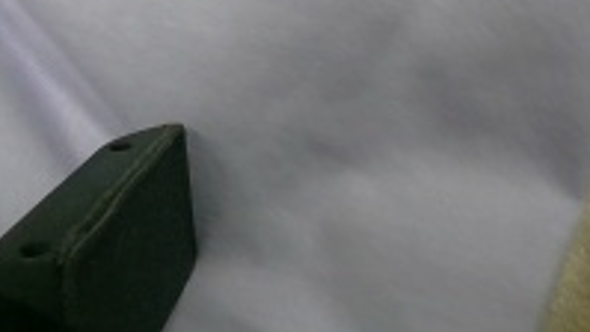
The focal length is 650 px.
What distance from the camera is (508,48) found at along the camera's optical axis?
0.118 metres

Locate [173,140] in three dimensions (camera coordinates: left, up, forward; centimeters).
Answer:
(1.6, 0.4, 9.1)

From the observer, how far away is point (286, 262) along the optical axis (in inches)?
3.68

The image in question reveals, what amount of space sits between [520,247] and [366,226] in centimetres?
3.0

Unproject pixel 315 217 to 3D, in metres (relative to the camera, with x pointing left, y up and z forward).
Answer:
(-0.003, -0.007, 0.095)

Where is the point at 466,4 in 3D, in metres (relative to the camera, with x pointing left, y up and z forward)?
(-0.034, 0.032, 0.122)

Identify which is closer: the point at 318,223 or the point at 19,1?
the point at 318,223

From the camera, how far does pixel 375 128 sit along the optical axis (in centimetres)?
10.8

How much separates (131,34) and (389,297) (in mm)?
61

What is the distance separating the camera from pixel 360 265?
0.101m

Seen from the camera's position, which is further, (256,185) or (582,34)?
(582,34)

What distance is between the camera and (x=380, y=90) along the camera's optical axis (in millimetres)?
115

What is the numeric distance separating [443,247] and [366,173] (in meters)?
0.021

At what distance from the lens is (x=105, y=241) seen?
0.233ft

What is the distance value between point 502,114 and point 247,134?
0.155 ft

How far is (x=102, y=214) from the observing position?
0.072 meters

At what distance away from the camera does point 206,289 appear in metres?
0.094

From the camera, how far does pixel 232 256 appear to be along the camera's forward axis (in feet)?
0.312

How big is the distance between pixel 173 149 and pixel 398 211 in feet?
0.130
